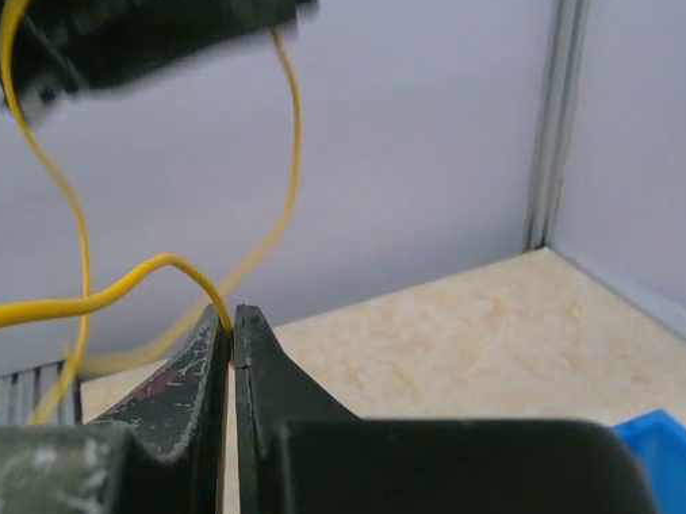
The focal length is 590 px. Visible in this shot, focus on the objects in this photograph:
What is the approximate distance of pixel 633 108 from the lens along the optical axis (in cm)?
77.3

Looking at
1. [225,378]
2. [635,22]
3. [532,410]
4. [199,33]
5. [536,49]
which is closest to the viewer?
[225,378]

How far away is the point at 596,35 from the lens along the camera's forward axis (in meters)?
0.791

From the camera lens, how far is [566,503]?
0.110 ft

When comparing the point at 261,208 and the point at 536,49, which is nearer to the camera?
the point at 261,208

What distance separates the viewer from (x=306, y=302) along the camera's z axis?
2.852 ft

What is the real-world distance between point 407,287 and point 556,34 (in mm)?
407

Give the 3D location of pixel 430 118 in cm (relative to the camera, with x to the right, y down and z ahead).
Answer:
(11.5, -18.6, 80.4)

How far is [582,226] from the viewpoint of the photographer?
90.8 centimetres

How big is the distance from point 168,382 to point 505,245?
93.2cm

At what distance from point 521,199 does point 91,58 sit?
0.847 metres

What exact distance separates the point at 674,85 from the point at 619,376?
1.105 feet

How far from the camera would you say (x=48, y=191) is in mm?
635

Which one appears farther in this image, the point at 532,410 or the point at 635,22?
the point at 635,22

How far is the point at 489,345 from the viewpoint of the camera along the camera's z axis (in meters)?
0.767

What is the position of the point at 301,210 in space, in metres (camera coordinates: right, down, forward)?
(-0.059, -0.063, 0.790)

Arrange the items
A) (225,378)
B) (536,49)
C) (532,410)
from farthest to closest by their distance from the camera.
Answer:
(536,49), (532,410), (225,378)

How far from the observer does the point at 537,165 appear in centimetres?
91.2

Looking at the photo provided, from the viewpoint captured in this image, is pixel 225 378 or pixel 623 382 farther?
pixel 623 382

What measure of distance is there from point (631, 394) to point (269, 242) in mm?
455

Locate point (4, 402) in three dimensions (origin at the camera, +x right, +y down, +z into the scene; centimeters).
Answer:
(-42.6, 18.6, 68.8)

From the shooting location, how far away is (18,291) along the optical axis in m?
0.677

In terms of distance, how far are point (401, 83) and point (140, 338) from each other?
0.488 meters
